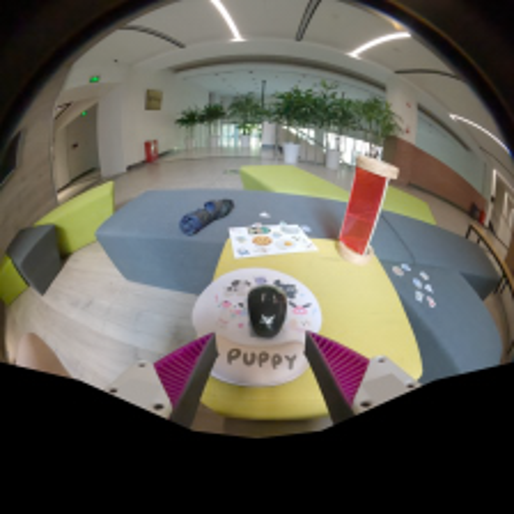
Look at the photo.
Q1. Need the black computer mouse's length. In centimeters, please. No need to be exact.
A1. 8 centimetres

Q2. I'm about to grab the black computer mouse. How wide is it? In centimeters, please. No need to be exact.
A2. 5 centimetres

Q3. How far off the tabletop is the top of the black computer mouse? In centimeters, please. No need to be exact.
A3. 5 centimetres

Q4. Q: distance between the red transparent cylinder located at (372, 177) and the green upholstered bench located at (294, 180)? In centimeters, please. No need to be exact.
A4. 89 centimetres

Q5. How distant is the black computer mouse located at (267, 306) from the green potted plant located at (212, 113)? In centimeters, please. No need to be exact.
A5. 649 centimetres

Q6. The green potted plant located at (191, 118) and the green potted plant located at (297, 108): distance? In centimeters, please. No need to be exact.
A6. 375 centimetres

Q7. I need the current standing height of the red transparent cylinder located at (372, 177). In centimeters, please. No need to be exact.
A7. 24 centimetres

